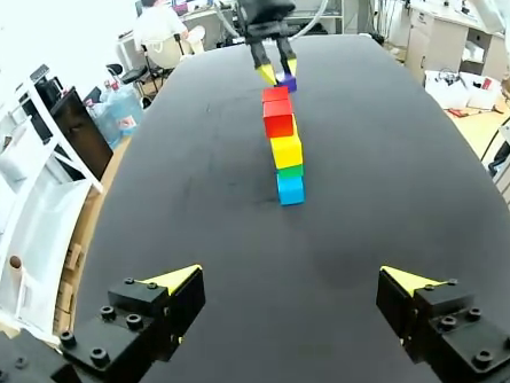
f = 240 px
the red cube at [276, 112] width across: 30 millimetres.
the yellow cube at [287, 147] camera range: 254 millimetres.
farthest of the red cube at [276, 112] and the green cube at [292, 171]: The green cube.
